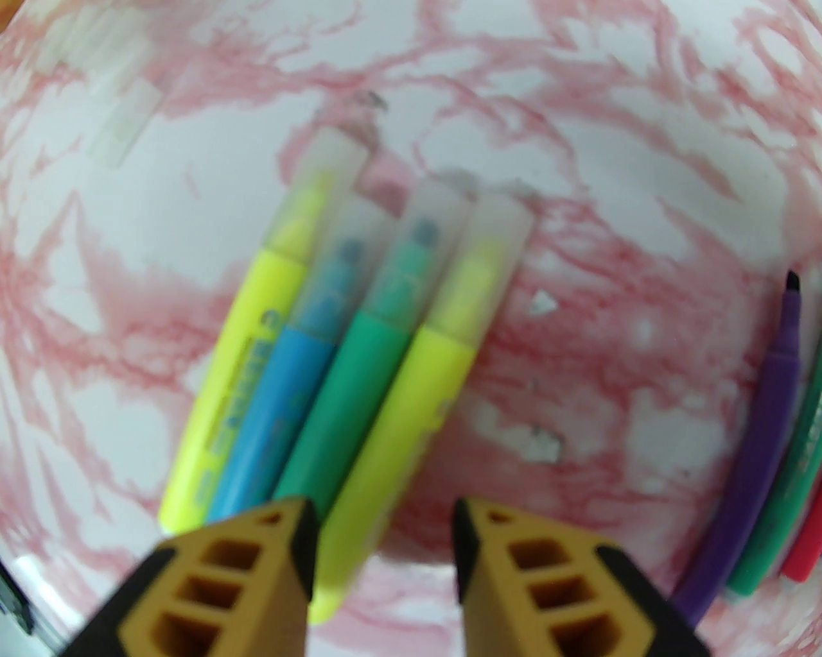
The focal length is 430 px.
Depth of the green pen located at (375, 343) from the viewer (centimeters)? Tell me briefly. Around 10 cm.
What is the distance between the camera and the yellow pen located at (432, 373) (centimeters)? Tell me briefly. Depth: 10 cm.
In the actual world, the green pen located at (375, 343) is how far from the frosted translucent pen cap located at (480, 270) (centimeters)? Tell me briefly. Around 3 cm.
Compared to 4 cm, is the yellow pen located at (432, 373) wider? No
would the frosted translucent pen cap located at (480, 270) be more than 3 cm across No
